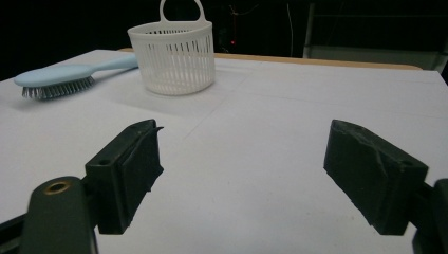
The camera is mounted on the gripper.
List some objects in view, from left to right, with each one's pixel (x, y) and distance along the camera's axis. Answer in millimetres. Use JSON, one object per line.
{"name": "light blue hairbrush", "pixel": [48, 83], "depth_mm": 362}
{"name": "white plastic basket", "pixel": [174, 57], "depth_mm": 319}

